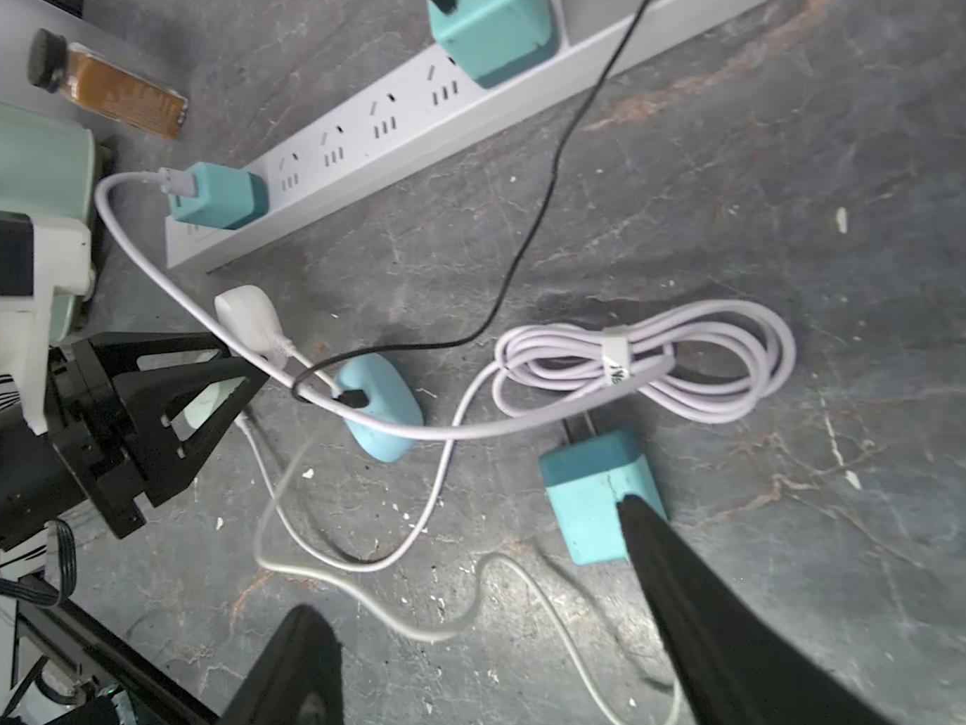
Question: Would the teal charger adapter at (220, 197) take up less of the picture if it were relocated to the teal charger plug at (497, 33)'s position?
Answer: no

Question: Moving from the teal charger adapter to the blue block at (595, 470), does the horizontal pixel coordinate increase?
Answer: yes

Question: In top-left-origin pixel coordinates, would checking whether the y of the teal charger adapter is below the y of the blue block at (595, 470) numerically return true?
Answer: yes

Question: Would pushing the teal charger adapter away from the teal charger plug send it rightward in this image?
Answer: no

